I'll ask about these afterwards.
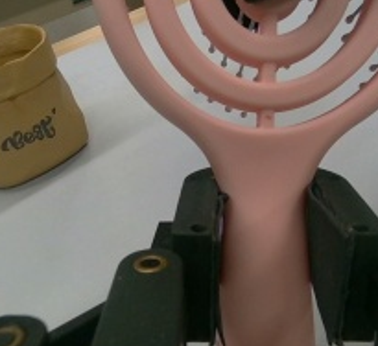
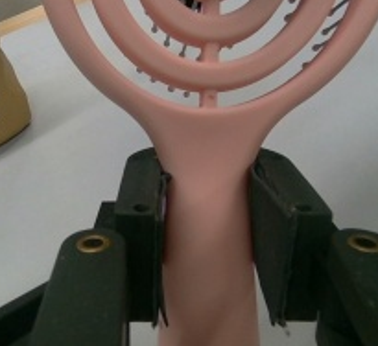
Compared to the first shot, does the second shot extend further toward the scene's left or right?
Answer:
right
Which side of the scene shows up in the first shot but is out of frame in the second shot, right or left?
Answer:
left
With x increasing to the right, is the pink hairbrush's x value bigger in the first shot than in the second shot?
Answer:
yes
